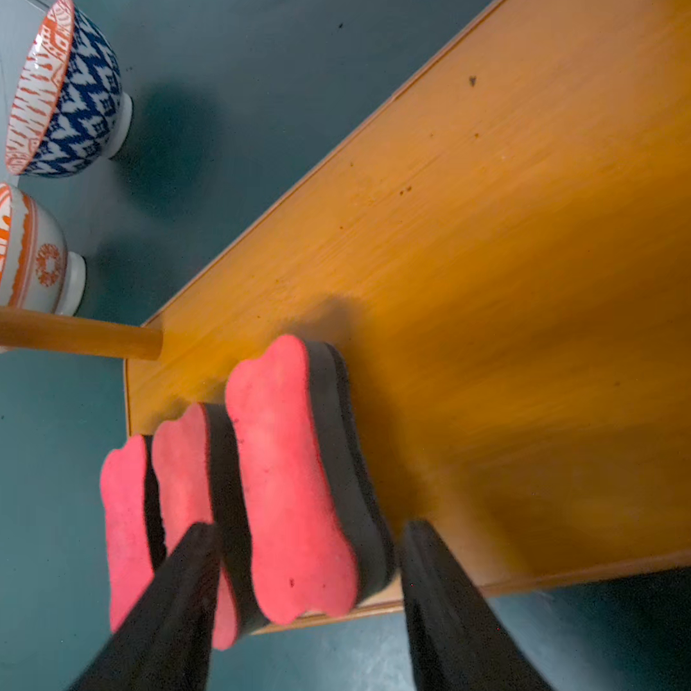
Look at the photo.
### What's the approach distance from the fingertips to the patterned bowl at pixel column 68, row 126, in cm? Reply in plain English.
Depth-wise, along the approach, the patterned bowl at pixel column 68, row 126 lies in front of the fingers by 22.4 cm.

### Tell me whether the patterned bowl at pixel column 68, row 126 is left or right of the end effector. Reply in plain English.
To line up with the patterned bowl at pixel column 68, row 126, the gripper must shift left.

